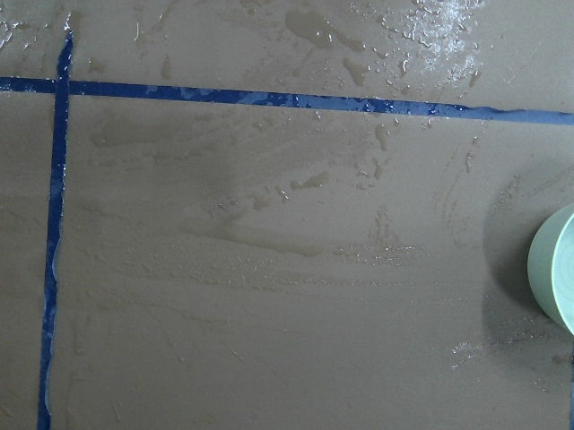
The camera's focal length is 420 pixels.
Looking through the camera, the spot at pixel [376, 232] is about 312 millimetres away.
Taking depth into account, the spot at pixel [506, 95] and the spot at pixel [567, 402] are 241 millimetres apart.
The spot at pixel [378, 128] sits 312 millimetres from the camera.
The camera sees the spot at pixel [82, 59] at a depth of 301 millimetres.
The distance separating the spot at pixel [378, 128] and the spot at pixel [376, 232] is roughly 78 millimetres.
